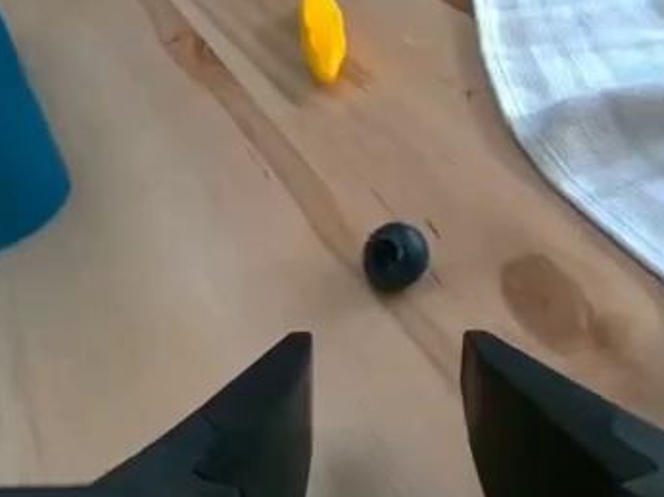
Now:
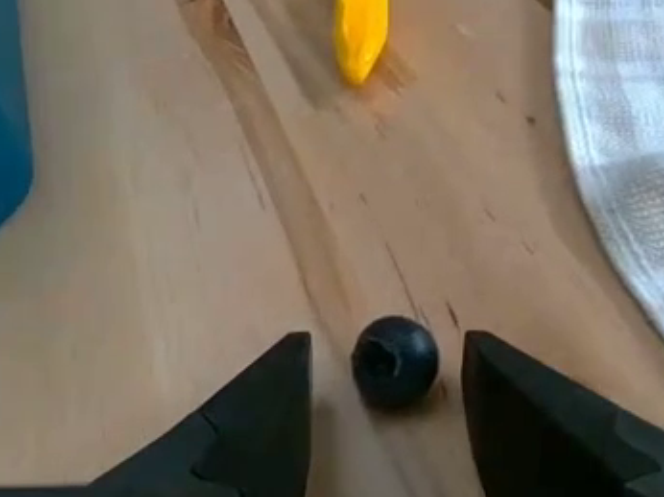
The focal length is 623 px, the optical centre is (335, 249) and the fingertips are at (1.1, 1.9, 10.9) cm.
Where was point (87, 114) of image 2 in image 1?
[103, 135]
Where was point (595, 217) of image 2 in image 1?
[528, 149]
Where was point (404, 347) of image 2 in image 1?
[402, 240]
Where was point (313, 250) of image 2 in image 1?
[316, 203]
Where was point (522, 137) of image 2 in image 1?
[464, 106]
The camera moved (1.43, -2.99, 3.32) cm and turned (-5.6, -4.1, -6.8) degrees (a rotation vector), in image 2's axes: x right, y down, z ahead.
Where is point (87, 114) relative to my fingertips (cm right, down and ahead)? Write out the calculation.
Same point in image 1: (103, 135)
Lens distortion: small
Without the rotation = (103, 135) rotated by (5.6, 4.1, 6.8) degrees = (166, 50)
Disparity in x = 166 - 87 = 79 px
Pixels from centre = 166 - 335 = -169 px
Depth = (focal length * move right - pixels from centre * move ahead) / disparity = (623 * 1.43 - (-169) * 3.32) / 79 = (890.89 - (-561.08)) / 79 = 1451.97 / 79 = 18.4 cm
Right of the camera = (x - centre x) * depth / focal length = (87 - 335) * 18.4 / 623 = -7.3 cm
Down from the camera = (y - centre y) * depth / focal length = (114 - 249) * 18.4 / 623 = -4.0 cm
Offset = (right, down, depth) - fingertips = (-7.3, -4.0, 18.4) - (1.1, 1.9, 10.9) = (-8.4, -5.9, 7.5) cm
Would the fingertips close on that exact spot? no
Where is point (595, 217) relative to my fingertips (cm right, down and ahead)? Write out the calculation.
Same point in image 1: (528, 149)
Lens distortion: small
Without the rotation = (528, 149) rotated by (5.6, 4.1, 6.8) degrees = (597, 110)
Disparity in y = 110 - 217 = -107 px
Pixels from centre = 110 - 249 = -139 px
Depth = (focal length * move down - pixels from centre * move ahead) / disparity = (623 * (-2.99) - (-139) * 3.32) / (-107) = (-1862.77 - (-461.48)) / (-107) = -1401.29 / (-107) = 13.1 cm
Right of the camera = (x - centre x) * depth / focal length = (595 - 335) * 13.1 / 623 = 5.5 cm
Down from the camera = (y - centre y) * depth / focal length = (217 - 249) * 13.1 / 623 = -0.7 cm
Offset = (right, down, depth) - fingertips = (5.5, -0.7, 13.1) - (1.1, 1.9, 10.9) = (4.4, -2.6, 2.2) cm
Would the fingertips close on that exact spot? no
